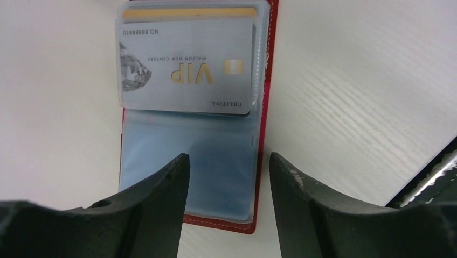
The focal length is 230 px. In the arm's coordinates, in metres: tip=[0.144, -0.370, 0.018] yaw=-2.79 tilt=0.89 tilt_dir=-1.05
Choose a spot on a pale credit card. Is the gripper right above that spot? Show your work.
Pale credit card: pixel (185, 65)
Going straight down, the gripper lands at: (229, 158)
Error right in the picture ≈ -0.024 m
Error up in the picture ≈ 0.058 m
Picture right, in the arm's axes = (cos(yaw), sin(yaw)) = (cos(-2.79), sin(-2.79)) = (-0.939, -0.344)
Picture up, in the arm's axes = (-sin(yaw), cos(yaw)) = (0.344, -0.939)
Move = error right × picture right + error up × picture up = -0.024 × (-0.939, -0.344) + 0.058 × (0.344, -0.939) = (0.042, -0.046) m
Target = tip + move = (0.144, -0.370) + (0.042, -0.046) = (0.186, -0.416) m
Distance to move = √(0.042² + (-0.046)²) = 0.062 m
Lined up (within 0.02 m)? 0.062 ≥ 0.02, so no
